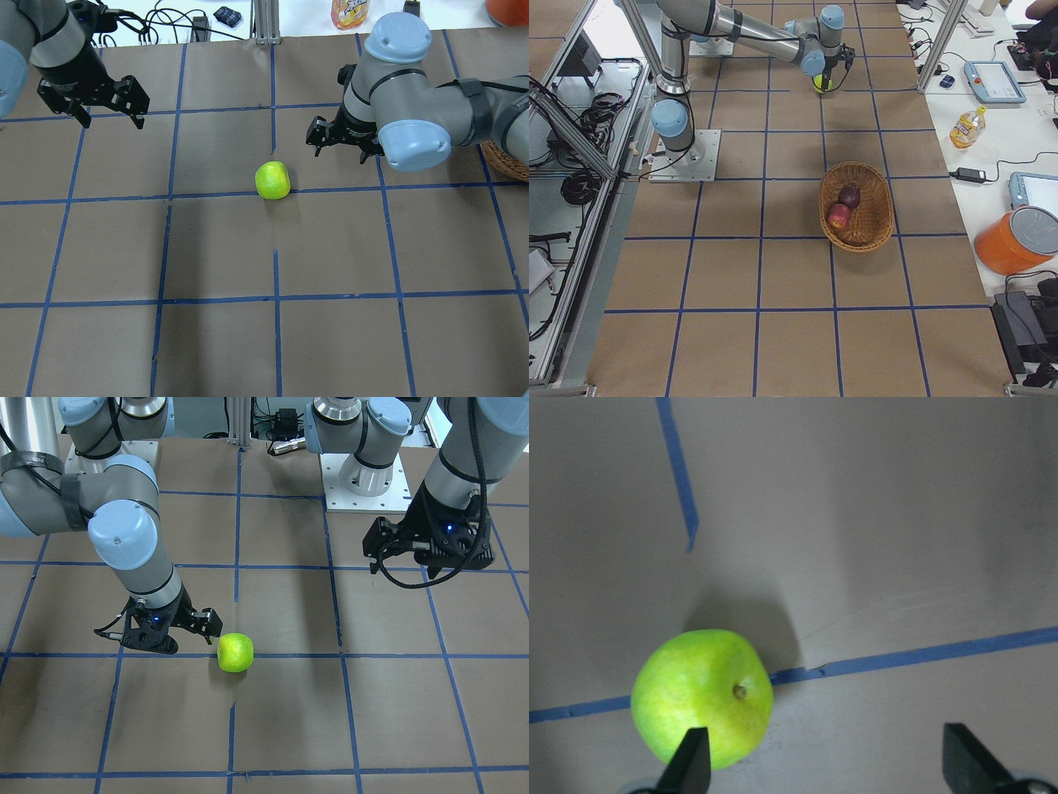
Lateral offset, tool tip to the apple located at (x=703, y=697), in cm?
6.3 centimeters left
